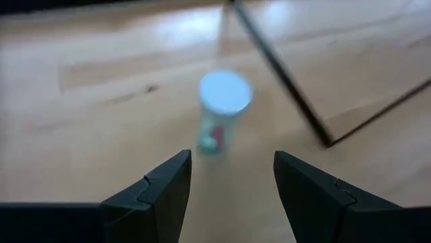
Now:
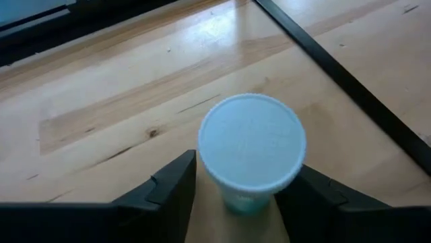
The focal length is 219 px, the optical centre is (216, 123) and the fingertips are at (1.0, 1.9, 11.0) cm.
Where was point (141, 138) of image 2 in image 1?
[142, 90]
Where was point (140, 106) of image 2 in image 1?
[142, 69]
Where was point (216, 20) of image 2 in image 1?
[205, 19]
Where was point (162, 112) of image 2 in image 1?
[159, 75]
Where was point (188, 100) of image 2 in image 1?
[179, 71]
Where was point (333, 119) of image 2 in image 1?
[273, 102]
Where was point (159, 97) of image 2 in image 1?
[158, 65]
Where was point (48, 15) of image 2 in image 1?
out of view
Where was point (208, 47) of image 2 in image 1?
[197, 38]
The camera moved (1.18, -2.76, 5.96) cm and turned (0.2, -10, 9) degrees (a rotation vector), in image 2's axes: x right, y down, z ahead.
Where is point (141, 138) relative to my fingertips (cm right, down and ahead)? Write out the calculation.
Same point in image 1: (142, 90)
Lens distortion: small
Without the rotation = (142, 90) rotated by (-0.2, 10, -9) degrees = (179, 101)
Parallax in x = 179 - 141 = 38 px
Pixels from centre = 179 - 216 = -37 px
Depth = (focal length · move right - pixels from centre · move ahead) / parallax = (219 · 1.18 - (-37) · 5.96) / 38 = (258.42 - (-220.52)) / 38 = 478.94 / 38 = 12.6 cm
Right of the camera = (x - centre x) · depth / focal length = (141 - 216) · 12.6 / 219 = -4.3 cm
Down from the camera = (y - centre y) · depth / focal length = (138 - 123) · 12.6 / 219 = 0.9 cm
Offset = (right, down, depth) - fingertips = (-4.3, 0.9, 12.6) - (1.0, 1.9, 11.0) = (-5.3, -1.0, 1.6) cm
Is that point where the fingertips would close? no
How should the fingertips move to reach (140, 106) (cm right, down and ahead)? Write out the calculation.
Same point in image 1: (142, 69)
Lens distortion: small
Without the rotation = (142, 69) rotated by (-0.2, 10, -9) degrees = (175, 81)
Parallax in x = 175 - 140 = 35 px
Pixels from centre = 175 - 216 = -41 px
Depth = (focal length · move right - pixels from centre · move ahead) / parallax = (219 · 1.18 - (-41) · 5.96) / 35 = (258.42 - (-244.36)) / 35 = 502.78 / 35 = 14.4 cm
Right of the camera = (x - centre x) · depth / focal length = (140 - 216) · 14.4 / 219 = -5.0 cm
Down from the camera = (y - centre y) · depth / focal length = (106 - 123) · 14.4 / 219 = -1.1 cm
Offset = (right, down, depth) - fingertips = (-5.0, -1.1, 14.4) - (1.0, 1.9, 11.0) = (-6.0, -3.0, 3.4) cm
Is that point where the fingertips would close? no
